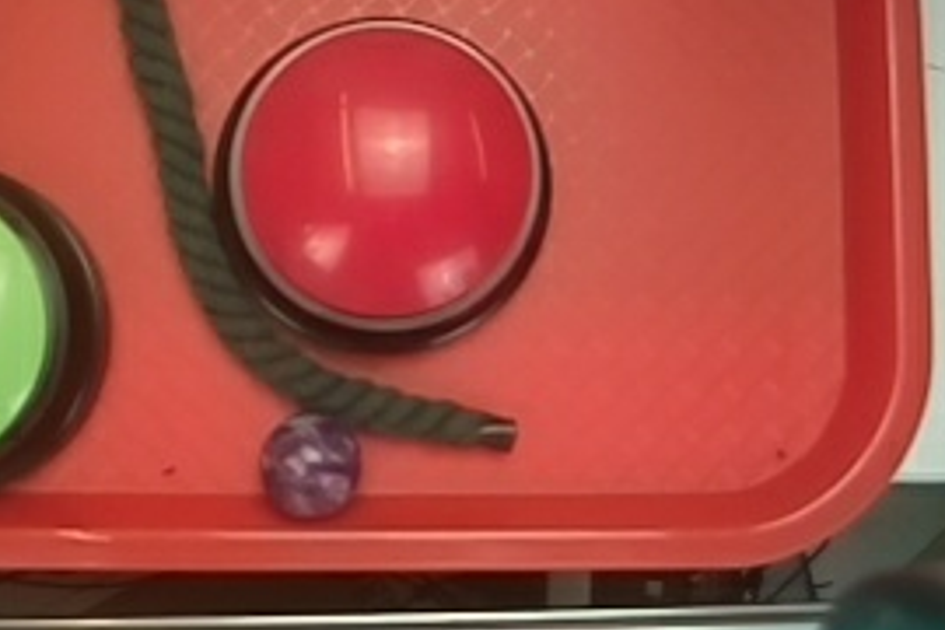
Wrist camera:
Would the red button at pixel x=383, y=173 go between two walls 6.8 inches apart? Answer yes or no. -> yes
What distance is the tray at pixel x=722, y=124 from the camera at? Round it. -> 12 inches
